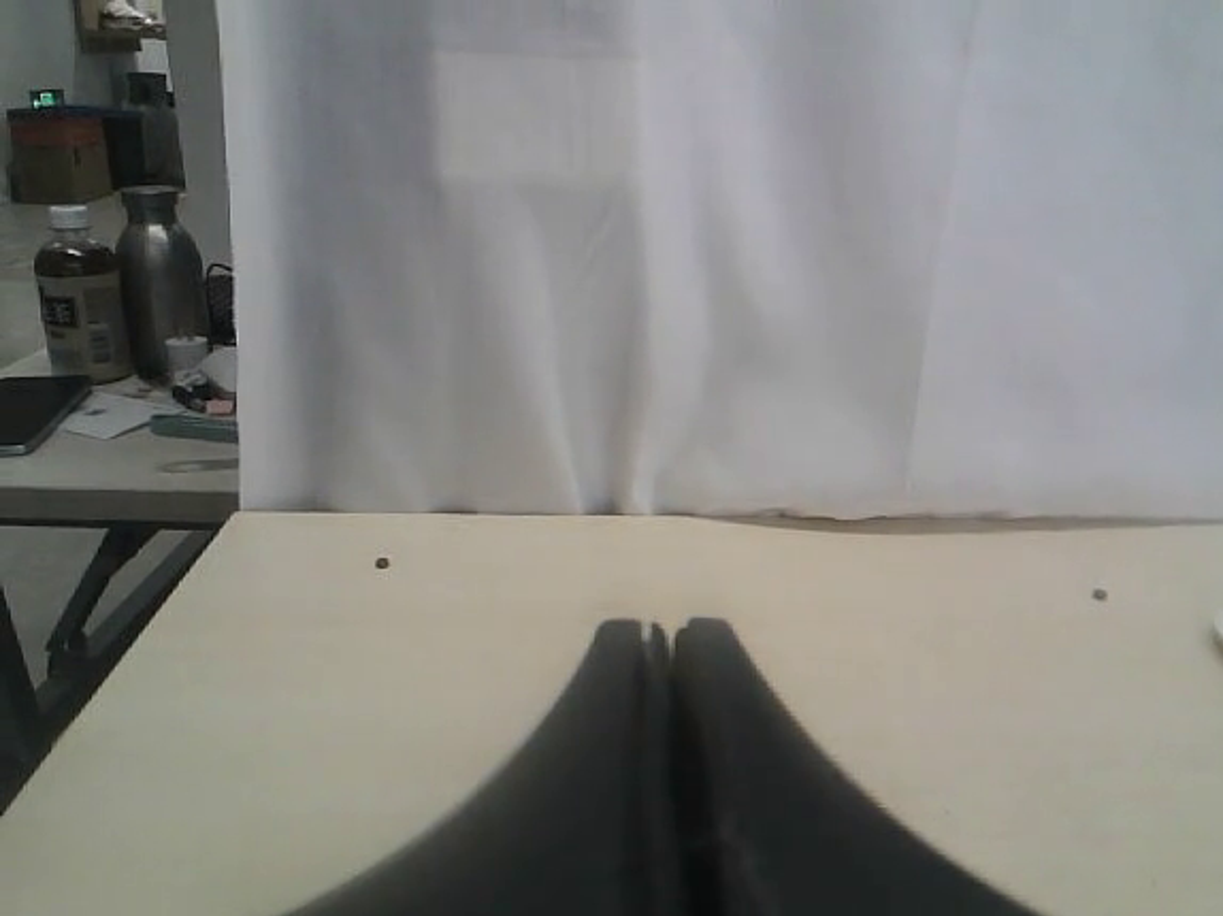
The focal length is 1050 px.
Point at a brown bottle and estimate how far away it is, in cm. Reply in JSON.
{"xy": [73, 267], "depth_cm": 95.3}
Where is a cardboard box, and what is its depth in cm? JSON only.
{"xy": [58, 143], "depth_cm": 405.8}
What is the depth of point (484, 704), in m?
0.513
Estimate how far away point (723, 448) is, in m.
0.705
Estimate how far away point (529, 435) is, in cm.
69.0
